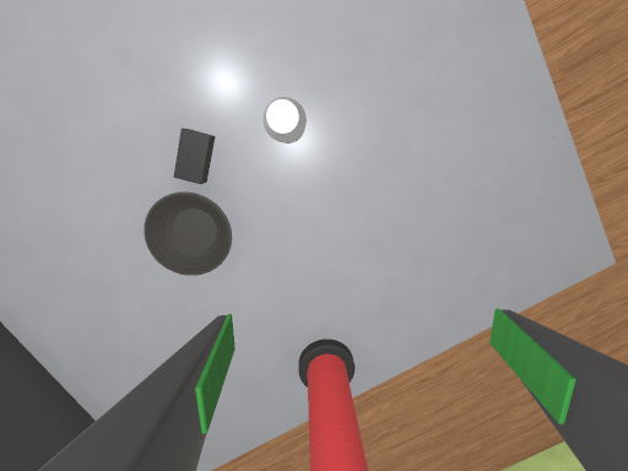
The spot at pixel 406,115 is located 39.2cm from the end effector's fingertips.
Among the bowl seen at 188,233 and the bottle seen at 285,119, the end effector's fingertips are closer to the bottle.
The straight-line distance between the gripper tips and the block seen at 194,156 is 37.0cm.
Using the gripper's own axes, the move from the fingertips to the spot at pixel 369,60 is 6.0cm to the right, 16.0cm up and 36.5cm forward.
